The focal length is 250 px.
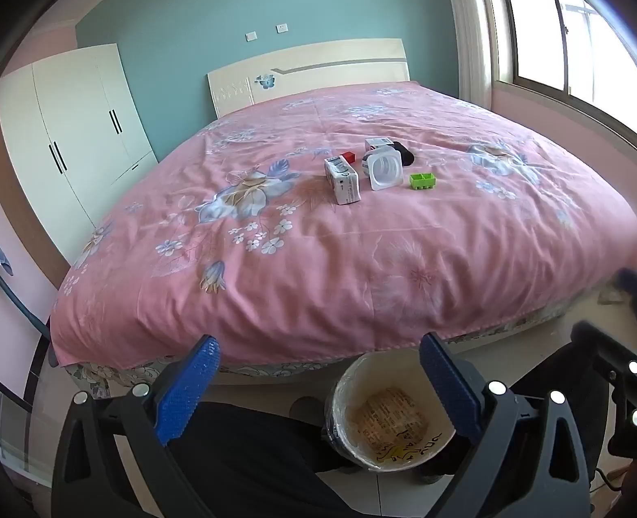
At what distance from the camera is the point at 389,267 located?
1.008 ft

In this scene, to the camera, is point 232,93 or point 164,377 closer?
point 164,377

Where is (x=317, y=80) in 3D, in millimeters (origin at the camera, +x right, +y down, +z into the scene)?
(-14, -1565, 1787)

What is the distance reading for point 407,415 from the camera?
569 millimetres

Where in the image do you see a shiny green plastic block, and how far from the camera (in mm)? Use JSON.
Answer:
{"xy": [422, 180], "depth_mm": 385}

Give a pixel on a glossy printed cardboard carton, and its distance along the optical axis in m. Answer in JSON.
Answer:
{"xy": [341, 179], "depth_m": 0.365}

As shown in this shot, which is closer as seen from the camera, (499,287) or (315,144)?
(499,287)

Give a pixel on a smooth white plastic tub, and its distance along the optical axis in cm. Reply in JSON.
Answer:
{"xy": [385, 170], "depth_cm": 40.0}

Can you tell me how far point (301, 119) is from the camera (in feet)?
3.304

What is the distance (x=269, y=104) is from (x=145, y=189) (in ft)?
4.412

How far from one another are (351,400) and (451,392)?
51.6cm

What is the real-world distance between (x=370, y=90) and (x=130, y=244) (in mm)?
1792

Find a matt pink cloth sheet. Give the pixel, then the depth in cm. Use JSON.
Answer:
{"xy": [319, 257], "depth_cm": 32.5}

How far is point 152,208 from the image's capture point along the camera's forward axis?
589 millimetres

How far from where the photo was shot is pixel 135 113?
1.717 meters

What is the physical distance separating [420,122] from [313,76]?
5.195 ft

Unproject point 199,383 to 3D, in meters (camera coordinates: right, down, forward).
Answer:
(-0.048, 0.050, 0.084)

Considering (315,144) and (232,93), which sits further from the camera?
(232,93)

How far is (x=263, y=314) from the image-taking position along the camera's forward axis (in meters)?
0.312

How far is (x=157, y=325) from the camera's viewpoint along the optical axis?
1.036ft

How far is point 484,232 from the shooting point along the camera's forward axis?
11.96 inches
